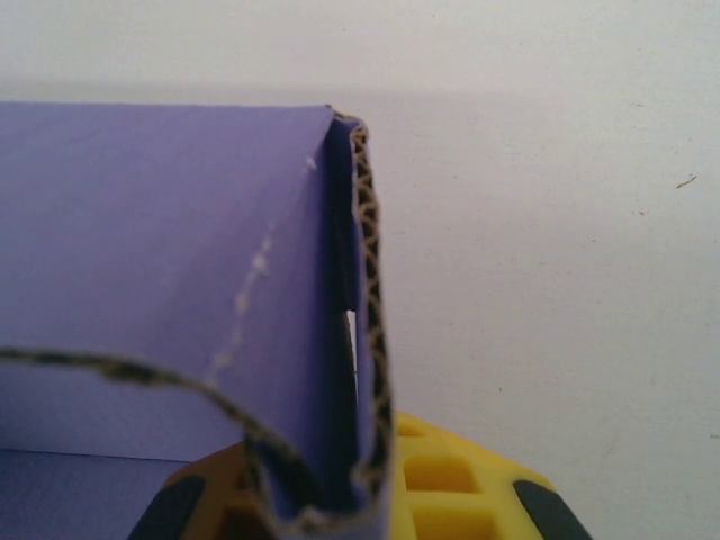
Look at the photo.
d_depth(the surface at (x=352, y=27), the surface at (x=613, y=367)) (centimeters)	3.4
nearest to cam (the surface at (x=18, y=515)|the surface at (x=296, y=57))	surface at (x=18, y=515)
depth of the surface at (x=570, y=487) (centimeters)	11.7
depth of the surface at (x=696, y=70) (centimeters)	15.0
